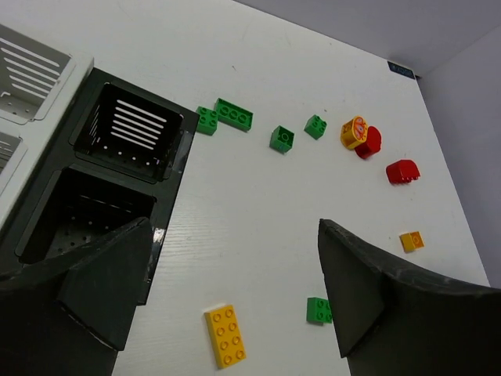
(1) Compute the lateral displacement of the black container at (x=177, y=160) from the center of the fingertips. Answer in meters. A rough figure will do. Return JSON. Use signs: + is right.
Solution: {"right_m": -0.06}
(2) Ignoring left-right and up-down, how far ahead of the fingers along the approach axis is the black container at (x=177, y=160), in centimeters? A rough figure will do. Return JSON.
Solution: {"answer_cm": 12}
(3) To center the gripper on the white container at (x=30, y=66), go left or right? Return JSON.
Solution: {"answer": "left"}
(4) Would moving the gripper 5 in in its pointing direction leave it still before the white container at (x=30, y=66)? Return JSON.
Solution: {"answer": true}
